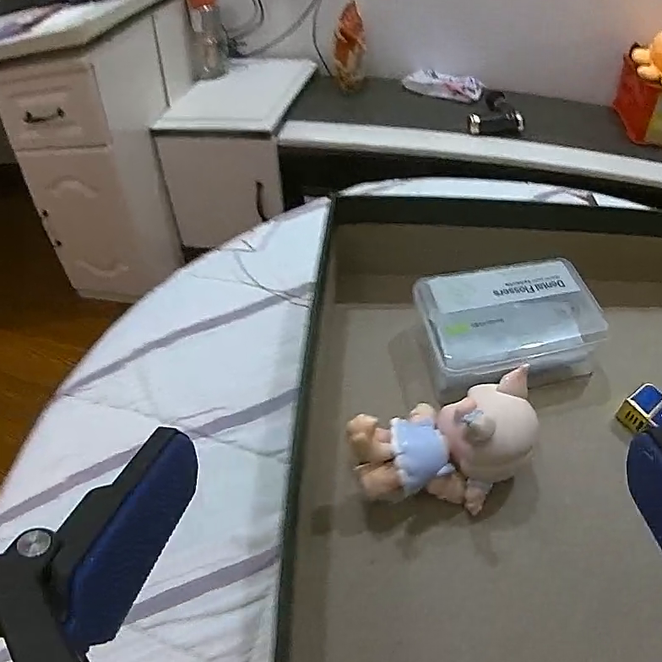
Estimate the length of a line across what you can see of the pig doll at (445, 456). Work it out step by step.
True span ~ 7.3 cm
Endpoints: (360, 482), (538, 428)
Apparent span = sqrt((538 - 360)**2 + (482 - 428)**2) = 186 px
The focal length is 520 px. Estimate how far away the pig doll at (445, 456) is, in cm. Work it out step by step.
Depth = focal length * true span / apparent span = 520 * 7.3 / 186 = 20.4 cm
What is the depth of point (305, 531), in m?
0.174
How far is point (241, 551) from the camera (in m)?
0.184
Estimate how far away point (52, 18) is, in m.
0.785
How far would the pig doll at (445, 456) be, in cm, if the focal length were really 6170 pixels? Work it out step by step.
Depth = focal length * true span / apparent span = 6170 * 7.3 / 186 = 242.2 cm
